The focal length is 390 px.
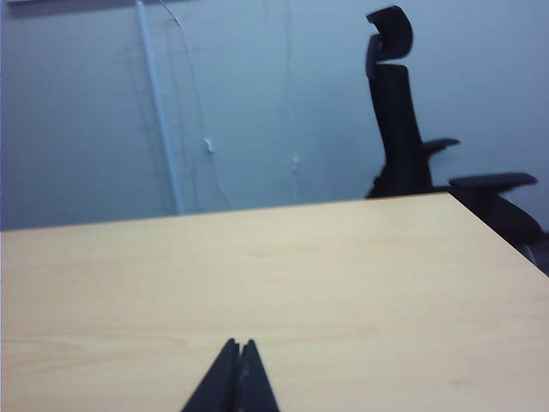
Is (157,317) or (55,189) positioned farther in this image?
(55,189)

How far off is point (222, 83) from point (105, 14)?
603 millimetres

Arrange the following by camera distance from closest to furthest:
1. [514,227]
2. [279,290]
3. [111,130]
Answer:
[279,290], [514,227], [111,130]

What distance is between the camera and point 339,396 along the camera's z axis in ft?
1.057

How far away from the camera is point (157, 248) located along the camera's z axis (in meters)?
0.638

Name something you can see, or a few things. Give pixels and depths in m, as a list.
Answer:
- chair (397, 111): 1.281 m

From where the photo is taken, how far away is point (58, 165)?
2027 millimetres

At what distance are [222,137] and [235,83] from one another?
0.888 ft

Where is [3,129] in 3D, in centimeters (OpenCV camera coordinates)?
(-138.5, -38.0, 196.4)

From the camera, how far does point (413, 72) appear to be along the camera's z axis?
185.2 cm

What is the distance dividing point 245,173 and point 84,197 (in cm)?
87.3

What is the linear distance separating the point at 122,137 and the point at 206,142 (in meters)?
0.424

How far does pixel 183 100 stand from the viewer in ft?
6.304

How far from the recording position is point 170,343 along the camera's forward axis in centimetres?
40.5

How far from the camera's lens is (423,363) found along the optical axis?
348 millimetres

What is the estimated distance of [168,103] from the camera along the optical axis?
1926 mm

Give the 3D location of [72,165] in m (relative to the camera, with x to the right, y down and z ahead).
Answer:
(-1.070, -0.204, 2.027)
